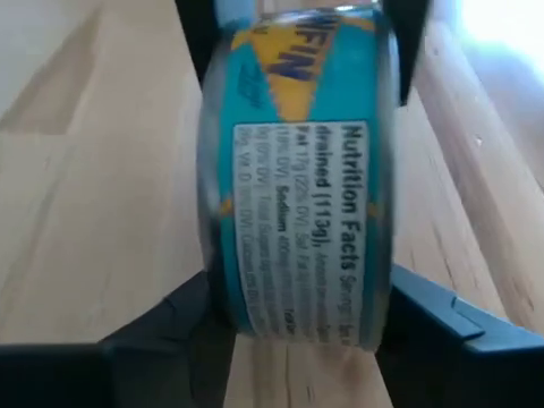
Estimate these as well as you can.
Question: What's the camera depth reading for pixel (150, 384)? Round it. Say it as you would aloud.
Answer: Four centimetres.

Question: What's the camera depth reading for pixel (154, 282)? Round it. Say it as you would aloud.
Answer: Thirteen centimetres.

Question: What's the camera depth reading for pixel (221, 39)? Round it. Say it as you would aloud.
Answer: Seven centimetres.

